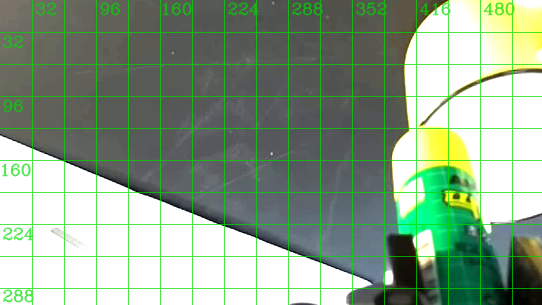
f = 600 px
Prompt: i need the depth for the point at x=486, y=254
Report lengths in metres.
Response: 0.161 m or so.

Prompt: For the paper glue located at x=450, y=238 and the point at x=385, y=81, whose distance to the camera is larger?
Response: Probably the point at x=385, y=81.

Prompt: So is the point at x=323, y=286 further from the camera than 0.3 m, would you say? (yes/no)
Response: yes

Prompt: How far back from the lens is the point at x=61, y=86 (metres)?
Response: I'd estimate 0.376 m.

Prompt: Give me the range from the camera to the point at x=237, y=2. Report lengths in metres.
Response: Its depth is about 0.330 m.

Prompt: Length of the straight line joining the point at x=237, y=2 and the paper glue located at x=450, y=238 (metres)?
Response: I get 0.207 m.

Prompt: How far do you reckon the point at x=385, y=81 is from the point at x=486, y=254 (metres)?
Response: About 0.203 m.

